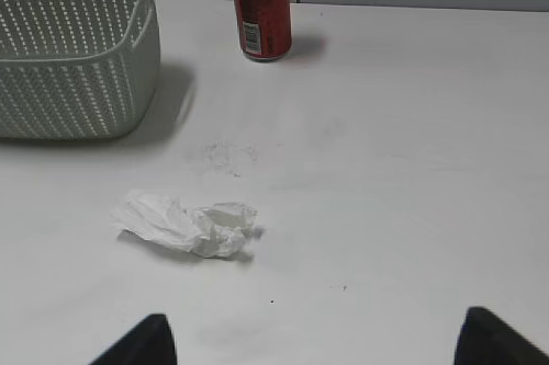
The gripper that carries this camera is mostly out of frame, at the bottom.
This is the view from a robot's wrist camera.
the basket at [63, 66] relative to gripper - Left: 18 cm, up: 3 cm and forward: 33 cm.
